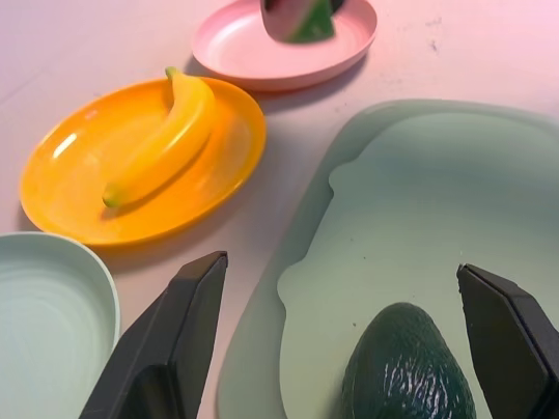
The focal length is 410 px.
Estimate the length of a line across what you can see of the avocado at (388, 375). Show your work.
Actual size ~ 4.8 cm
Edges: (344, 375), (464, 375)
Size in pixels = 464 - 344 = 120 px
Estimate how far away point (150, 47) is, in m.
0.469
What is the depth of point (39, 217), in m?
0.295
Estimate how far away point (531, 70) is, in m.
0.367
